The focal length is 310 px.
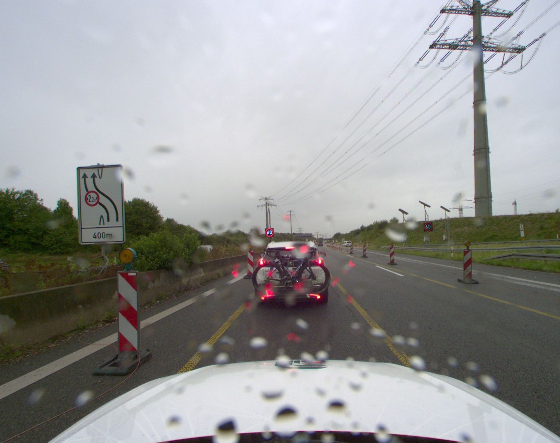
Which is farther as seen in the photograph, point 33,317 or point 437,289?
point 437,289

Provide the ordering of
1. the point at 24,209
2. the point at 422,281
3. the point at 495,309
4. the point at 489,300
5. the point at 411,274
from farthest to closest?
the point at 24,209 > the point at 411,274 > the point at 422,281 > the point at 489,300 > the point at 495,309

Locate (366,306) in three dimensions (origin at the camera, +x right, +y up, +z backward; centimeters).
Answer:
(204, -196, -705)

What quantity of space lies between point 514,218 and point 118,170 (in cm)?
6803

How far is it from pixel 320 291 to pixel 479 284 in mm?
7129

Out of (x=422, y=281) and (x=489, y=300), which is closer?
(x=489, y=300)

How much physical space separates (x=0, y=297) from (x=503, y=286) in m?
12.2

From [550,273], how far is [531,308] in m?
8.75

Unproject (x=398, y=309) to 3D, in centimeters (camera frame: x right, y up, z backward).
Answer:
(265, -193, -663)

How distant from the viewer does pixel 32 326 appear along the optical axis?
16.1 ft

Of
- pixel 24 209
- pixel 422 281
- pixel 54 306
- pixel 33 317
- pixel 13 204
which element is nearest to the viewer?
pixel 33 317

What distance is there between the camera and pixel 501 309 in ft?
20.6

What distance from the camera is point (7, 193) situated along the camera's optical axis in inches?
2060

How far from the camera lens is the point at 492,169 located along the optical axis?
73.8 meters

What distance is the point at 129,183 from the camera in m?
8.49

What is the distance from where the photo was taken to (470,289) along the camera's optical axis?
8.90 metres

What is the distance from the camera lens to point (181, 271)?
10459mm

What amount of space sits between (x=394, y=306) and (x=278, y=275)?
9.09 ft

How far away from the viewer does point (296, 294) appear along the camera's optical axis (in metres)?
6.43

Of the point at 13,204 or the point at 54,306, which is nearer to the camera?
the point at 54,306

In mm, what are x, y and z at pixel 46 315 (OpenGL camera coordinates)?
(-3821, -1550, -5265)

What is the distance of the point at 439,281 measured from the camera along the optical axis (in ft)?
36.3

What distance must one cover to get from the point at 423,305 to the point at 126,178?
26.6 feet
